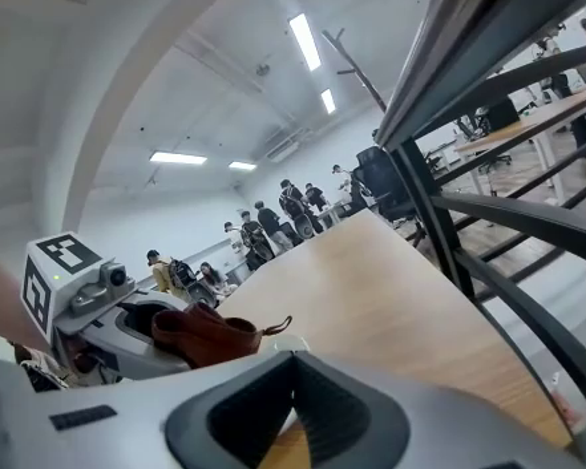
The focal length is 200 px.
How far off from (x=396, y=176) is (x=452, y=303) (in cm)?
227.2

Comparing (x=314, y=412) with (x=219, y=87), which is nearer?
(x=314, y=412)

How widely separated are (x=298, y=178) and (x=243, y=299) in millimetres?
5119

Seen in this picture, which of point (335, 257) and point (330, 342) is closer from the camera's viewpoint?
point (330, 342)

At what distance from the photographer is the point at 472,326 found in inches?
6.00

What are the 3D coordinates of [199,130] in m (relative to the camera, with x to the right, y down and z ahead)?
(-1.772, -2.026, 3.477)

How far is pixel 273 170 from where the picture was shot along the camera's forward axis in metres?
5.726

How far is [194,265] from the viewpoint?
3.773 m

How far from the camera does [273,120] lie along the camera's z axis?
4.660 metres

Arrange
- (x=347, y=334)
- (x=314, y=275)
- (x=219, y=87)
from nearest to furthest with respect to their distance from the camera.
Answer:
(x=347, y=334) < (x=314, y=275) < (x=219, y=87)

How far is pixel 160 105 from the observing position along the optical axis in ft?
8.015

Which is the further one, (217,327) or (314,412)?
(217,327)

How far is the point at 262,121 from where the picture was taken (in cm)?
444.8

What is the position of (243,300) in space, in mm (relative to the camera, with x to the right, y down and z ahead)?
(-196, 262, 753)

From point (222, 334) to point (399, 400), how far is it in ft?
0.425

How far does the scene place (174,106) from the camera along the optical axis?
8.690ft

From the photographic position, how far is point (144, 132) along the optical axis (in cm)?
260.2

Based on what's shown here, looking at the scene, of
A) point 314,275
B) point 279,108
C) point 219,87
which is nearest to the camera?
point 314,275

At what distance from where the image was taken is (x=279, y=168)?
5.685 metres

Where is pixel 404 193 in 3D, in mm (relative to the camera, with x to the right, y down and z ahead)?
(1240, -477, 2070)

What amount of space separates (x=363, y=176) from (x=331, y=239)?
5.215 feet

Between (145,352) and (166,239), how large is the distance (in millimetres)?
4128

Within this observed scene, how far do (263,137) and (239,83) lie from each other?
79.90 inches
